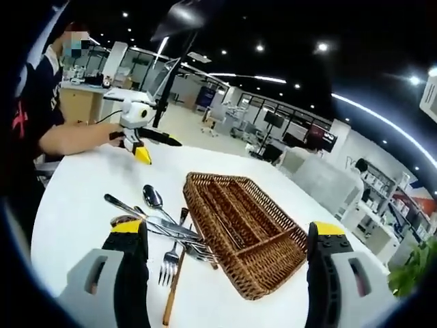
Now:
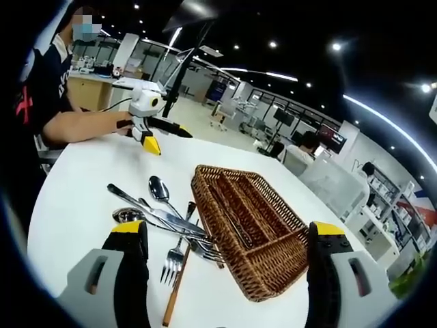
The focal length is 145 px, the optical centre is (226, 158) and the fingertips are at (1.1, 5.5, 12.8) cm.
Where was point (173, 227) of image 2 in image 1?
[167, 232]
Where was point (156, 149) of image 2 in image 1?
[147, 159]
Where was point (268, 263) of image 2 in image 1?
[261, 262]
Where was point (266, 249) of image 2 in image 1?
[259, 250]
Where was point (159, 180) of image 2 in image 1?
[152, 188]
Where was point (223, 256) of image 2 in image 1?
[217, 257]
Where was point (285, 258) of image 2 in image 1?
[278, 257]
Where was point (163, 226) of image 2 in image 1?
[158, 231]
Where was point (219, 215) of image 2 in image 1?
[210, 219]
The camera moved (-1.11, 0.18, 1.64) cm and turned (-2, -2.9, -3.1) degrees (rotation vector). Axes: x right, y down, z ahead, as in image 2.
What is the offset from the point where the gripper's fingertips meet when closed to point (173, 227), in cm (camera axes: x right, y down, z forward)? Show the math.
Match in image 1: (167, 232)
Lens distortion: too large to triangulate
Depth ~ 23.2 cm
Right of the camera ~ -9.8 cm
Down from the camera ~ 12.8 cm
From the fingertips = (right, down, depth) - fingertips = (-9.8, 12.8, 23.2) - (1.1, 5.5, 12.8) = (-10.9, 7.3, 10.4) cm
Is that point where the fingertips would close? no
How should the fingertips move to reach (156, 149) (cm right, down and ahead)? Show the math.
Match in image 1: (147, 159)
Lens distortion: too large to triangulate
Depth ~ 27.5 cm
Right of the camera ~ -14.4 cm
Down from the camera ~ -1.8 cm
From the fingertips = (right, down, depth) - fingertips = (-14.4, -1.8, 27.5) - (1.1, 5.5, 12.8) = (-15.5, -7.3, 14.7) cm
Is that point where the fingertips would close? no
